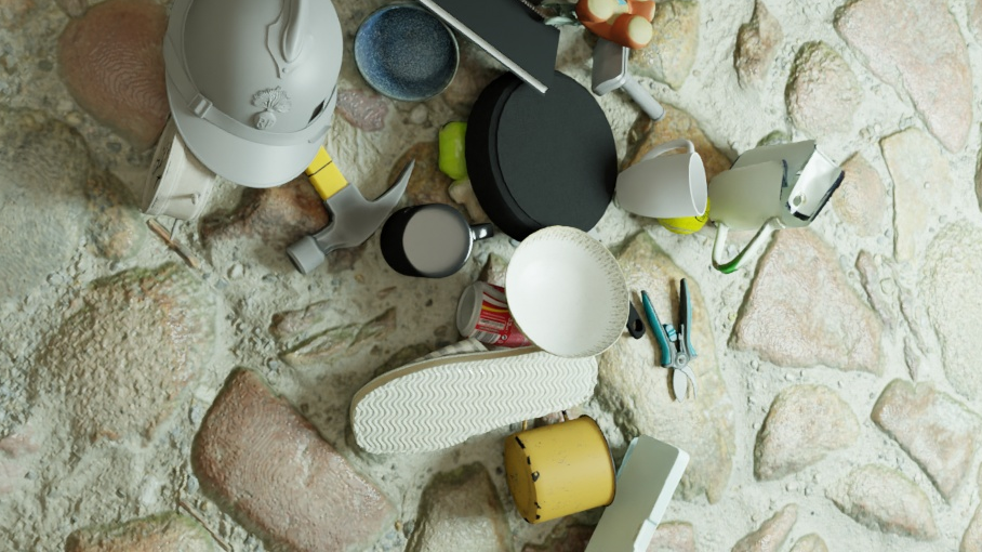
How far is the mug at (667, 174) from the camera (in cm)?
114.4
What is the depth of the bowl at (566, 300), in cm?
105.8
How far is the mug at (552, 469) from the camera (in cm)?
109.3
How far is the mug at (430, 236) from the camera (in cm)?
106.8
